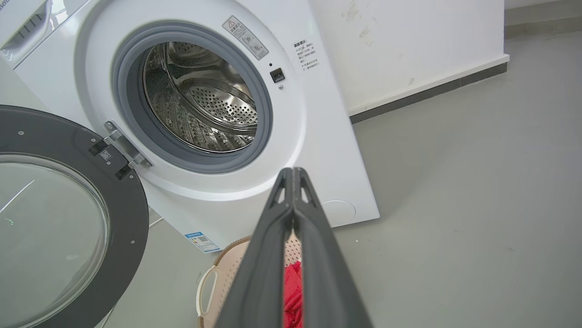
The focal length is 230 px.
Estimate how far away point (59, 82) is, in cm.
44.3
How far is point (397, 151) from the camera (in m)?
0.838
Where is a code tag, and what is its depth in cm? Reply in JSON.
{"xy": [105, 155], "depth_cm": 49.6}
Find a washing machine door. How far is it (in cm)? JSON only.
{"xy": [45, 134], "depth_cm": 40.9}
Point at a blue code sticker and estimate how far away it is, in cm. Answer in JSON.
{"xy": [200, 240], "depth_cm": 75.3}
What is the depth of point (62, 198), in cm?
42.2
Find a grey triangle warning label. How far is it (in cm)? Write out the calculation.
Position in the image: (244, 37)
Opposite edges: (227, 20), (264, 55)
Span in pixels = √((264 − 227)² + (55 − 20)²) = 51 px
True span ≈ 8.2 cm
Distance from the camera = focal length × true span ÷ span in pixels = 230 × 8.2 ÷ 51 = 37.0 cm
